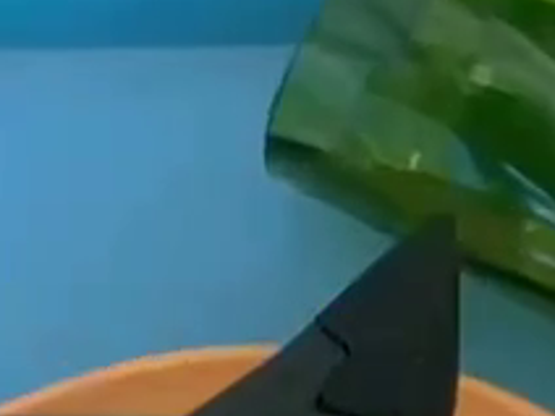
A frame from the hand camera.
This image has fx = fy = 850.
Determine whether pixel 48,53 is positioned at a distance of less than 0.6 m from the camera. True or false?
True
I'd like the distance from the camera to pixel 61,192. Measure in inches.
Around 9.8 in
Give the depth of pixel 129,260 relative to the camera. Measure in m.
Around 0.239 m
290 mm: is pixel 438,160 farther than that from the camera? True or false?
False
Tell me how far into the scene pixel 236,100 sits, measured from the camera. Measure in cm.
Around 25.4 cm
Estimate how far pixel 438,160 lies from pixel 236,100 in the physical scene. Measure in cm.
Around 10.3 cm
